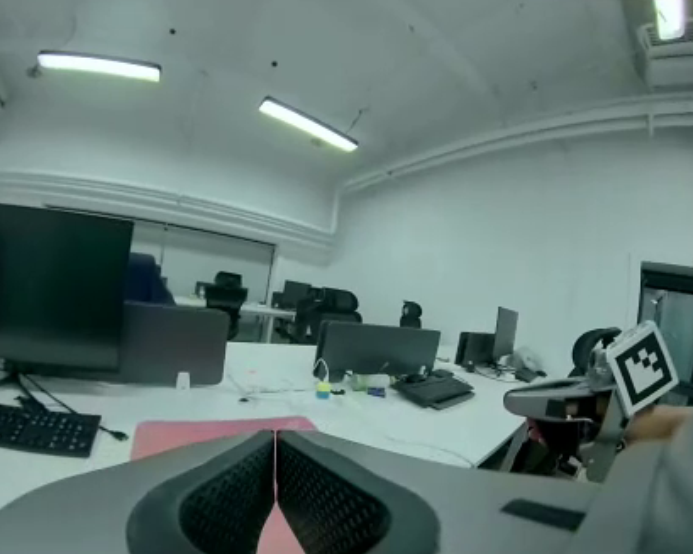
excess range of the spot at pixel (255, 122) relative to the spot at pixel (490, 382):
169 centimeters.
the spot at pixel (490, 175) camera depth:
272 centimeters.
est. distance the spot at pixel (255, 122) to the spot at pixel (312, 112):
83 centimeters.
the spot at pixel (490, 382) to the spot at pixel (178, 177) dist:
395 centimeters.
